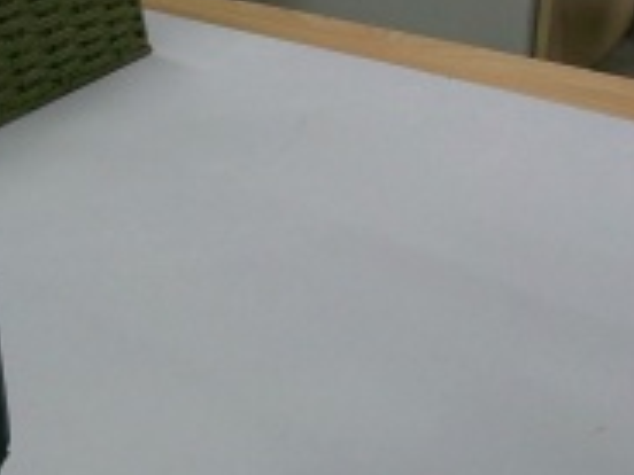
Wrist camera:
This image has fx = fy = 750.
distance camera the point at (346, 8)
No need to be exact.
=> Looks like 175 centimeters.
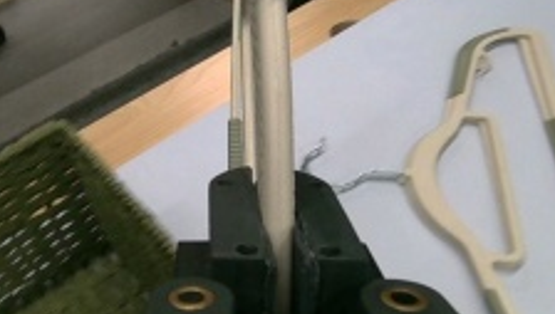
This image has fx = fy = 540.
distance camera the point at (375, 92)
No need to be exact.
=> Looks like 52 centimeters.
